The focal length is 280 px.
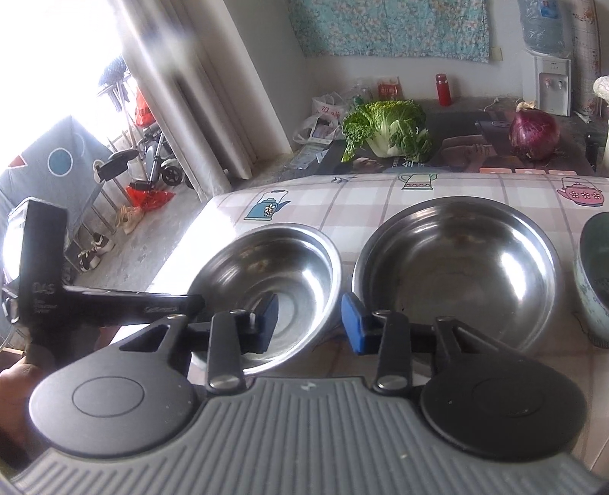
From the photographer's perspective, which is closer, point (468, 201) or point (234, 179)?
point (468, 201)

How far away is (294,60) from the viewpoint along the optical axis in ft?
5.33

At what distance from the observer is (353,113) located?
48.5 centimetres

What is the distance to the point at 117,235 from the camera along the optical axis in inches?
73.39

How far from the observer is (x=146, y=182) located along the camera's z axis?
4.945 ft

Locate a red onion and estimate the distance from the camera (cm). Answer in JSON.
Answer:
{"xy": [535, 130], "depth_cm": 31.6}

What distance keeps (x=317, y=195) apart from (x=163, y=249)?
1.32 m

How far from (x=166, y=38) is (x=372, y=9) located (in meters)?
1.19

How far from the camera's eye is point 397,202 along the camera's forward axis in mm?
333

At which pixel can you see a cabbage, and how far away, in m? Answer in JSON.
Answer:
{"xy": [388, 130], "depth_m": 0.449}

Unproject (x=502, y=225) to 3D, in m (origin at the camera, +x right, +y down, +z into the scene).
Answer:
(0.171, -0.005, 0.209)

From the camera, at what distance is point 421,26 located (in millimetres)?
1288

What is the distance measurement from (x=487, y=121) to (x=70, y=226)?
2432mm

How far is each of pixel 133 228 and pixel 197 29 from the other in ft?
4.68

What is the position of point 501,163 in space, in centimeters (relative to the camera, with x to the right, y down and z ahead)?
(32.5, -11.5, 39.0)

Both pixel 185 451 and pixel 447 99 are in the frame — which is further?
pixel 447 99

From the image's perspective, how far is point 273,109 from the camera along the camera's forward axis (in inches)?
58.97

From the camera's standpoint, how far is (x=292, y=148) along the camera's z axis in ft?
5.46

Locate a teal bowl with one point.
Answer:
(593, 282)

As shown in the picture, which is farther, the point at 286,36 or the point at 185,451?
the point at 286,36
